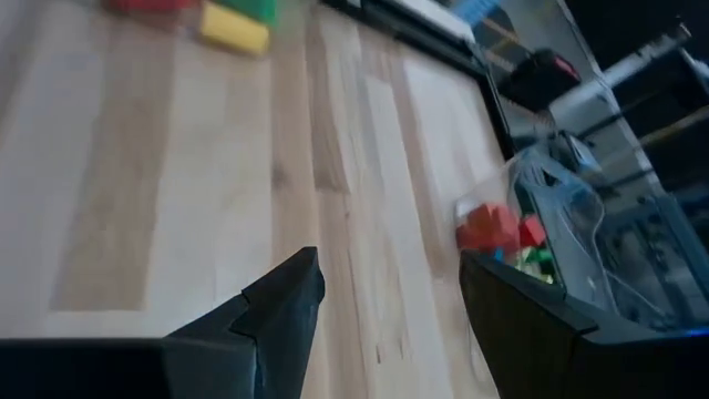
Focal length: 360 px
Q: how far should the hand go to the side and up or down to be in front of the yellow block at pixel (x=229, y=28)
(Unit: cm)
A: 13 cm to the left / 9 cm up
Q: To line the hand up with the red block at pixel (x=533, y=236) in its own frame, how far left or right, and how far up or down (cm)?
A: 19 cm to the right / 13 cm down
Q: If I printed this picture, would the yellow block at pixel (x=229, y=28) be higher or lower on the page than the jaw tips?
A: Higher
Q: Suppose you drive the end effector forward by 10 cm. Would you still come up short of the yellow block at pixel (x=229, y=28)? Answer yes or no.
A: Yes
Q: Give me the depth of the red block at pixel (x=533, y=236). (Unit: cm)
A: Approx. 42 cm
